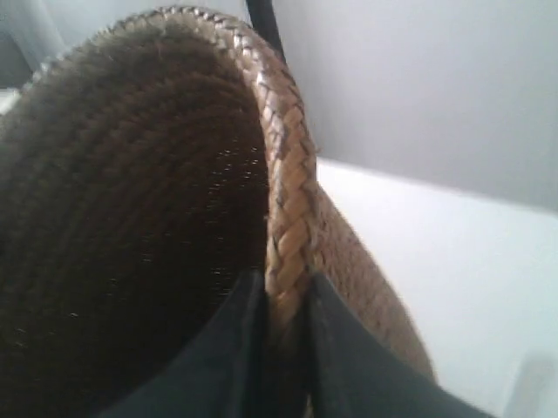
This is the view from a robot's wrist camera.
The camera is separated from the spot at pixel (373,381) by 6.9cm.
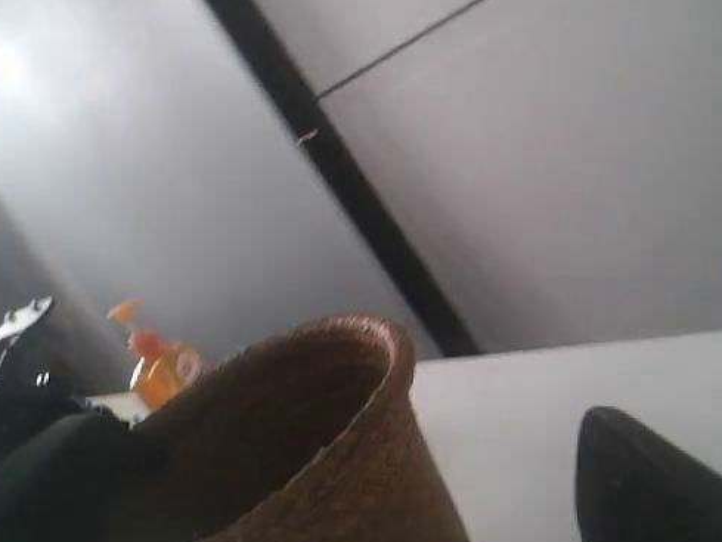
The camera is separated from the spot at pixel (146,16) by 102.2cm.
